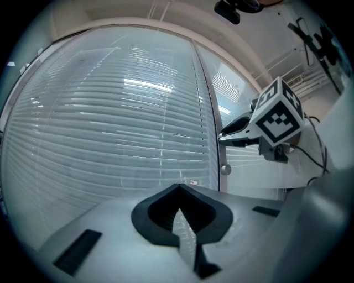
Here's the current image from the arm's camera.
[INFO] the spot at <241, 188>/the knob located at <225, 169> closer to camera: the knob located at <225, 169>
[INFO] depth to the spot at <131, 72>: 20.5cm
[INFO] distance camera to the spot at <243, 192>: 26.7cm
